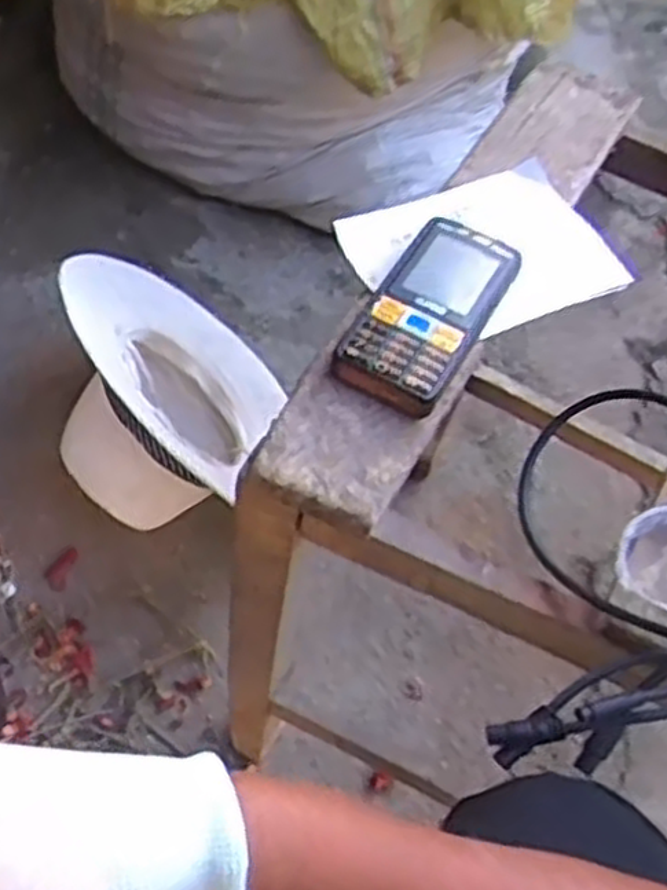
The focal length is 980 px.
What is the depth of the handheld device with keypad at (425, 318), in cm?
52.8
